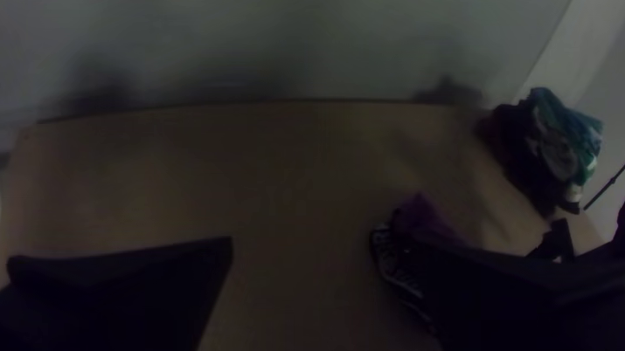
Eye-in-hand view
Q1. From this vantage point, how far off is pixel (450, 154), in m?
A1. 0.568 m or so.

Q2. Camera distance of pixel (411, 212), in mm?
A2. 396 mm.

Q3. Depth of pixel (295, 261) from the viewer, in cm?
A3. Somewhere near 33.5 cm.

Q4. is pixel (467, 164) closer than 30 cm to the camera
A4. no

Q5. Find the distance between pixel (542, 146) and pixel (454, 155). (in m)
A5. About 0.229 m, straight-line.

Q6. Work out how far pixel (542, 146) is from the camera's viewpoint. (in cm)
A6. Approximately 53.1 cm.

